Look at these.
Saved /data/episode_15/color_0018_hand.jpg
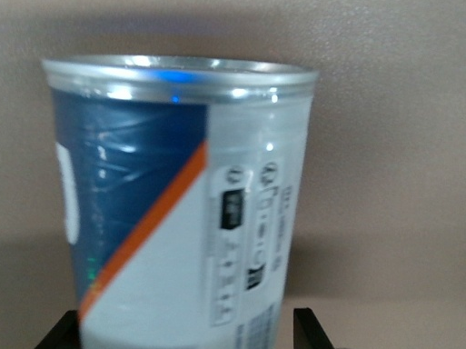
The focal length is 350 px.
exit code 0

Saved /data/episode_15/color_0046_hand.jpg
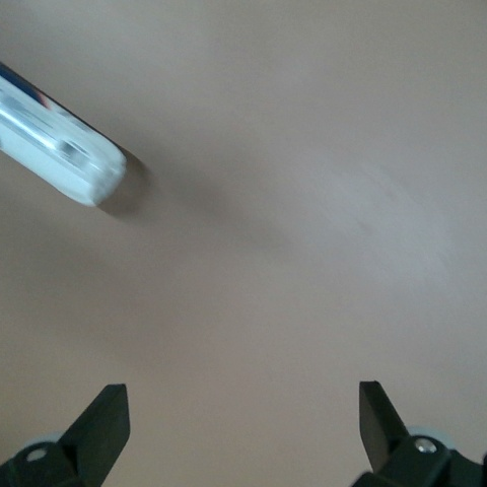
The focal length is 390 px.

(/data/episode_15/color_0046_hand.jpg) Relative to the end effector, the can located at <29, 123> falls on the left.
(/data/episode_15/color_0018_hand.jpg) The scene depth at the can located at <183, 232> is 0.10 metres.
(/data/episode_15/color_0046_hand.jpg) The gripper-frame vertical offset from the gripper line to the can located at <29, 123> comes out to 0.15 metres up.
